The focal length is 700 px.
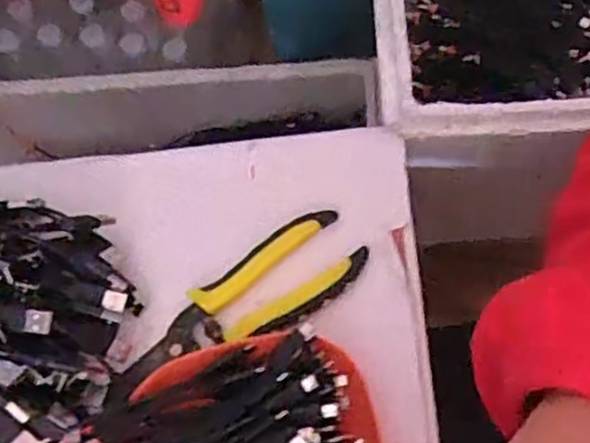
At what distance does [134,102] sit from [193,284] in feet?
1.651

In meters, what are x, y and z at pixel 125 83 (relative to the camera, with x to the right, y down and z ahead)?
(-0.205, -0.173, 0.885)

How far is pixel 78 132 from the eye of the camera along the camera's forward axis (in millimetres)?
942

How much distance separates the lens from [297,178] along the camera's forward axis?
0.484 metres

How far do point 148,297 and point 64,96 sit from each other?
539mm

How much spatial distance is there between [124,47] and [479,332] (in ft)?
2.305

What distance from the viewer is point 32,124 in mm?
925

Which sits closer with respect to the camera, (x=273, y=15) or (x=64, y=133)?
(x=273, y=15)

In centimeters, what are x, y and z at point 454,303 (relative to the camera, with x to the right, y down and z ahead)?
(15.5, 7.8, 67.7)

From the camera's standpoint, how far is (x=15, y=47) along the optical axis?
947 millimetres

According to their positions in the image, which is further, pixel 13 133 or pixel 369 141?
pixel 13 133

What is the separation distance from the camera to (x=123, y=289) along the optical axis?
446 millimetres

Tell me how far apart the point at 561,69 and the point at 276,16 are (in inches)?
15.87

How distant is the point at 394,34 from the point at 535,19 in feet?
0.378

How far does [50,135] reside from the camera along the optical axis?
937 mm

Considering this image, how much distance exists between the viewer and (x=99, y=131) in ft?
3.095

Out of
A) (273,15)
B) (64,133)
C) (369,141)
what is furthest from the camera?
(64,133)

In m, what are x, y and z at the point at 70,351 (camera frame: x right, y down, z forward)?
(-0.120, 0.069, 0.415)

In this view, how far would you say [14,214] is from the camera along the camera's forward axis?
1.516 feet

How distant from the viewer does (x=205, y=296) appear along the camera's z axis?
0.447m

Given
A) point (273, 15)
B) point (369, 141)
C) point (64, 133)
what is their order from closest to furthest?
point (369, 141) → point (273, 15) → point (64, 133)

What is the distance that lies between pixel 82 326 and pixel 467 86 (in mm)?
340
